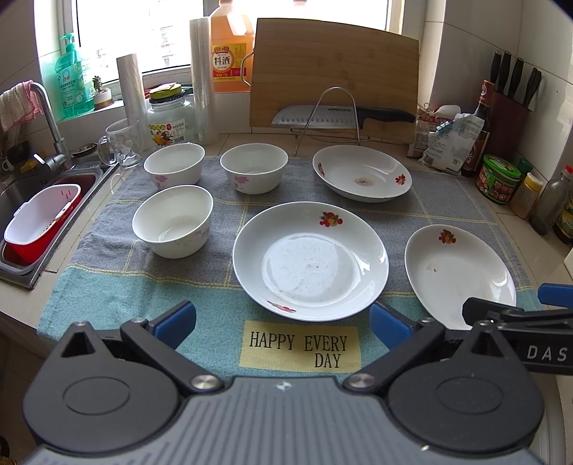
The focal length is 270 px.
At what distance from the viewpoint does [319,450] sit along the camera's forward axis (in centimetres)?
3.8

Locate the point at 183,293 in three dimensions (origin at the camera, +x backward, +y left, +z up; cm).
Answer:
(-29.1, 11.6, -6.1)

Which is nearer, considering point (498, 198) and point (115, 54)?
point (498, 198)

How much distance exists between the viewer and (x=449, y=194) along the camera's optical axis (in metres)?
0.46

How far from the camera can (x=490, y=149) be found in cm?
47.1

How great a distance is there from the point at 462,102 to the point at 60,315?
2.965 ft

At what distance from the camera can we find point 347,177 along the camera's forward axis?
46.5 centimetres

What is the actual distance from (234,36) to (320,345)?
60.8cm

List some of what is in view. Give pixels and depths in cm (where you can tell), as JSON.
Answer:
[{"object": "back-middle bowl", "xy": [254, 167]}, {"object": "grey-and-teal checked cloth", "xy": [107, 285], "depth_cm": 29.1}]

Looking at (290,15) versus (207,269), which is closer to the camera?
(207,269)

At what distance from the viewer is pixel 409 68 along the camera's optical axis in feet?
1.43

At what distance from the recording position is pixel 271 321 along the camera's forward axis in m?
0.27

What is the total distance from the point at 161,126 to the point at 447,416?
0.60 meters

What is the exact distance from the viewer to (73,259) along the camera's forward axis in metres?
0.31

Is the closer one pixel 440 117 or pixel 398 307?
pixel 398 307

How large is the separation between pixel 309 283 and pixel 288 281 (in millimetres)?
25

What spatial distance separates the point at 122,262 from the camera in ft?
1.05

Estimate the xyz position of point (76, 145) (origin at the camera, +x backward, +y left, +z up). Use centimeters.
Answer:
(-60.7, 64.8, 29.6)
